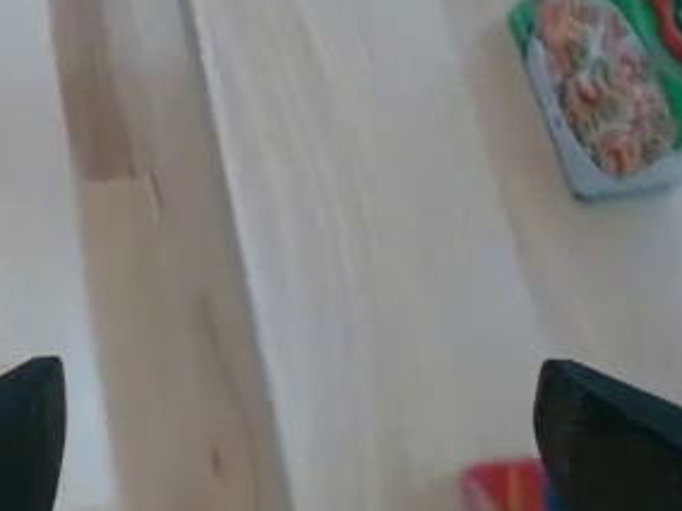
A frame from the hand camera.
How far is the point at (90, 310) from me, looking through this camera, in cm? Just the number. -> 34.0
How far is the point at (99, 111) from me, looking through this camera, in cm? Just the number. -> 37.3
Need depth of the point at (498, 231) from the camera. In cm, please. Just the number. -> 25.4
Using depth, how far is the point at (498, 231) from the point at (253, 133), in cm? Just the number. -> 8.4
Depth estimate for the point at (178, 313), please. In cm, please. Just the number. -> 35.7
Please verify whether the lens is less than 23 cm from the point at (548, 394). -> Yes
